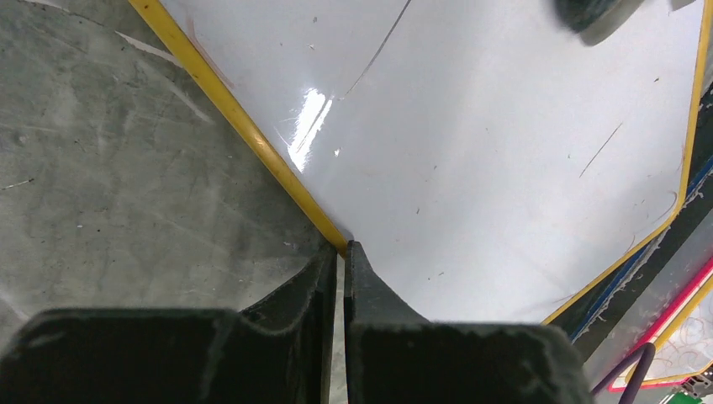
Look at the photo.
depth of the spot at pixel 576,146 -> Roughly 18.3 cm from the viewpoint.
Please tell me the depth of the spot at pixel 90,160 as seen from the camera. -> 10.0 cm, roughly.
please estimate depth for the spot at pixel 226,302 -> About 14.2 cm.
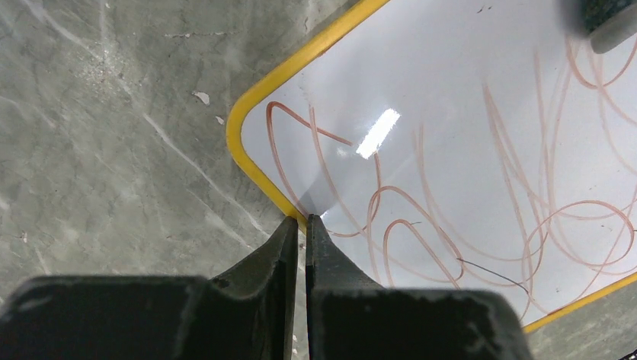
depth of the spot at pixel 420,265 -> Roughly 17.2 cm from the viewpoint.
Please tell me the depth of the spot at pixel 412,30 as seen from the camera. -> 12.0 cm, roughly.
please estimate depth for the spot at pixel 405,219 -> About 15.7 cm.
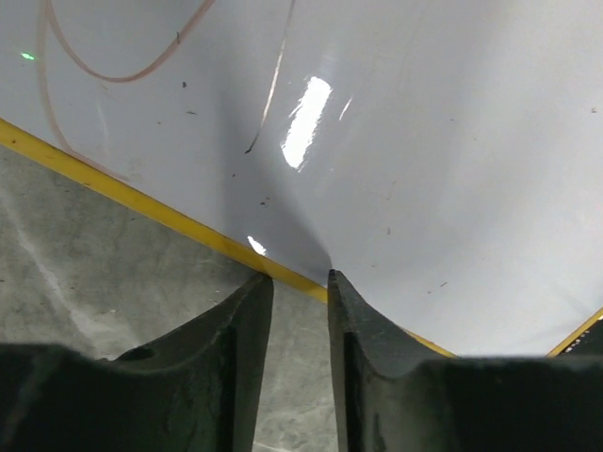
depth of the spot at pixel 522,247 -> Roughly 18.1 cm from the viewpoint.
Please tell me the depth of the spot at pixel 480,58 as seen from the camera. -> 12.6 cm, roughly.
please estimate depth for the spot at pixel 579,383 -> About 3.2 cm.
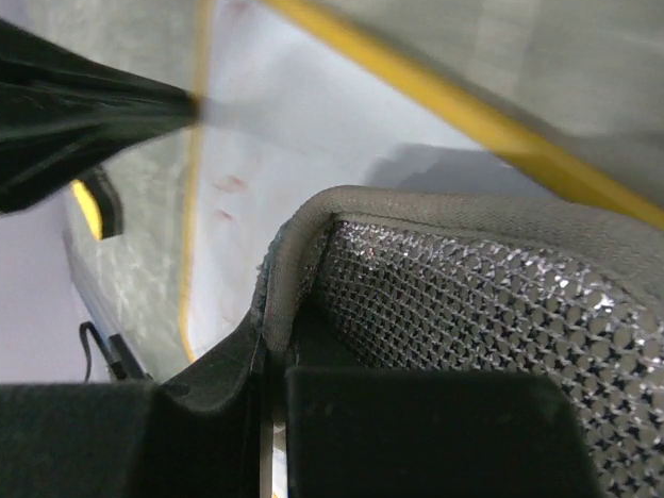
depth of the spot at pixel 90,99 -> Roughly 14.3 cm from the viewpoint.
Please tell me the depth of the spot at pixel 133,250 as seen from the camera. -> 33.6 cm, roughly.
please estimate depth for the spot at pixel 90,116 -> About 14.4 cm.
